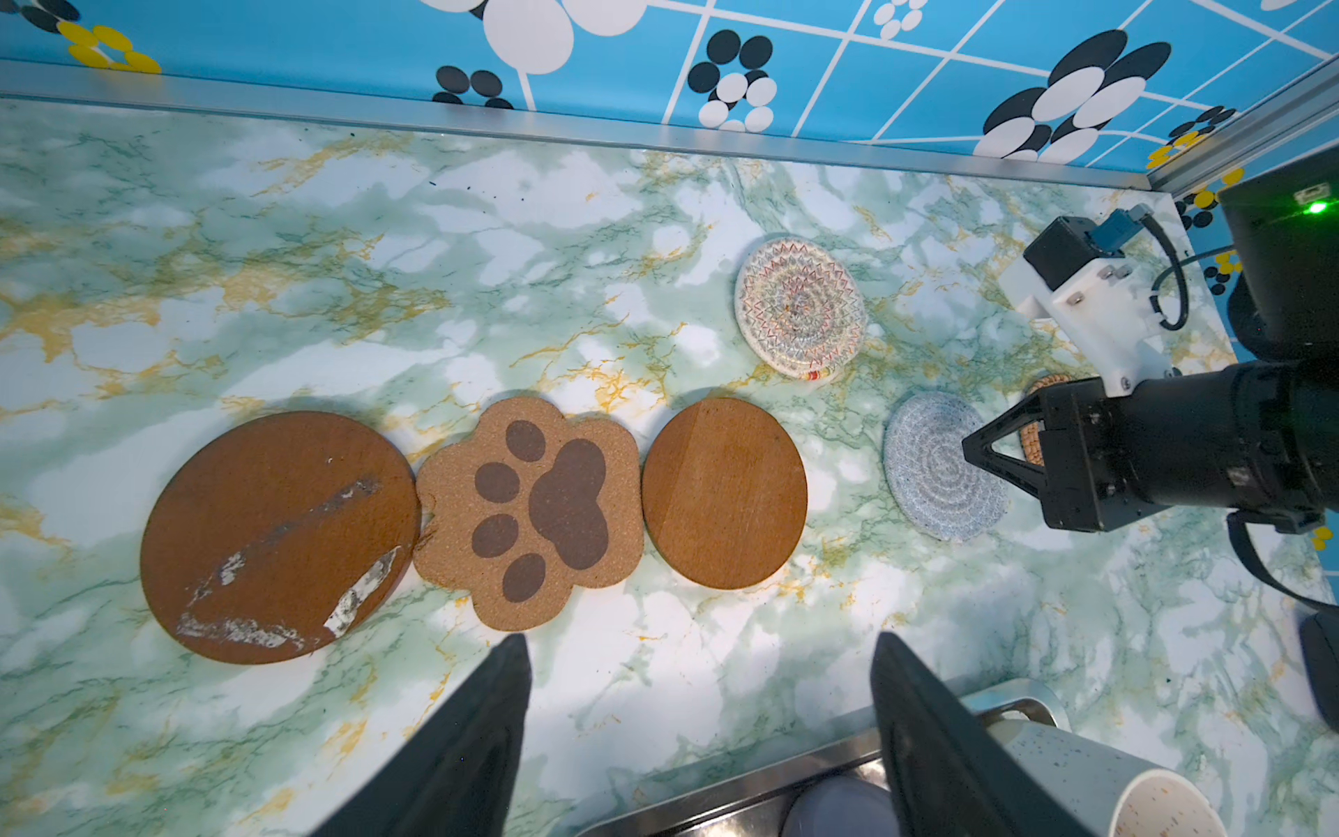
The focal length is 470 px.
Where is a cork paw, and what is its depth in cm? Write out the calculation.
Location: (532, 495)
Edges: (428, 510), (641, 519)
Apparent span = √((641 - 428)² + (519 - 510)²) = 213 px
True span ≈ 11.7 cm
Depth = focal length · true span / apparent span = 470 · 11.7 / 213 = 25.8 cm
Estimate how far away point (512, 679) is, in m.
0.089
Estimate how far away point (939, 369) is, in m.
0.380
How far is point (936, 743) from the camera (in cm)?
7.0
